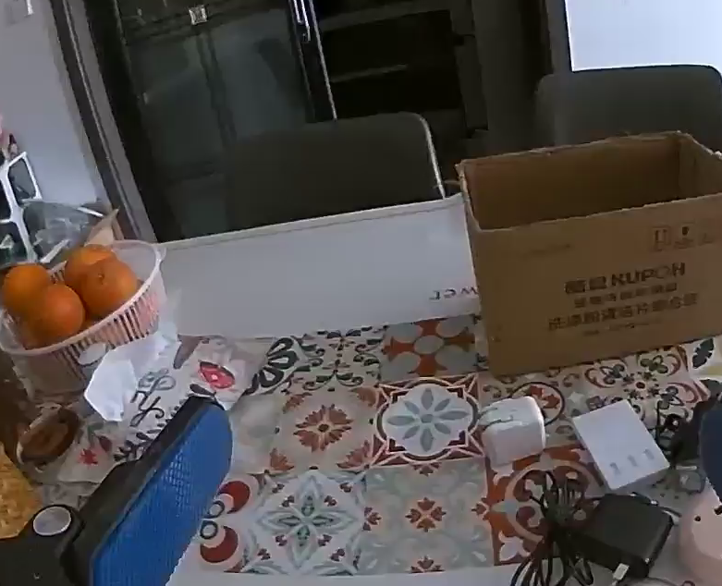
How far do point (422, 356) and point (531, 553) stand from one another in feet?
0.805

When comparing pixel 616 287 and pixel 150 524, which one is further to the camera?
pixel 616 287

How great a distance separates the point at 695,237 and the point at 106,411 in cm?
51.3

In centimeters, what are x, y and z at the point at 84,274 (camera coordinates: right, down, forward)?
(-33.7, -1.6, 63.3)

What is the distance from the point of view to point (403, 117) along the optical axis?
87.0cm

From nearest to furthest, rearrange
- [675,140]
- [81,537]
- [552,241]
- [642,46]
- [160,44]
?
[81,537] → [552,241] → [675,140] → [642,46] → [160,44]

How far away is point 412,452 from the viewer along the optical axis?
0.454 m

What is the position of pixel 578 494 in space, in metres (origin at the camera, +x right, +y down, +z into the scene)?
(0.151, 0.150, 0.374)

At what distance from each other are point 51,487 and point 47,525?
49.6 cm

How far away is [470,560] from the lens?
0.357m

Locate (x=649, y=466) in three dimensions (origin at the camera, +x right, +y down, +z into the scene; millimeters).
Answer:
(199, 129, 355)

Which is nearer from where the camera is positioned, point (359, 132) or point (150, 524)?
point (150, 524)

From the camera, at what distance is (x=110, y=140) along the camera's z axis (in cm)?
180.2

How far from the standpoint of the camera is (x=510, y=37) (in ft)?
5.353

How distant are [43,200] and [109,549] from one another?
7.179ft

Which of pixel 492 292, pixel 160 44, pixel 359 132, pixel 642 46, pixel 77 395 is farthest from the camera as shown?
pixel 160 44

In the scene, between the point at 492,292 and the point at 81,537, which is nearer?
the point at 81,537

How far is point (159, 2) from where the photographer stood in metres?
1.600

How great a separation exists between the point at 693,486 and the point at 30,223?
2093 mm

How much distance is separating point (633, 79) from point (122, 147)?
166.7cm

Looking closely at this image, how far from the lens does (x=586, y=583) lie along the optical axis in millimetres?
298

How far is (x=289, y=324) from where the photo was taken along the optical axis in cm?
65.5

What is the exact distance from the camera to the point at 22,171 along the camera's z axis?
1794 millimetres
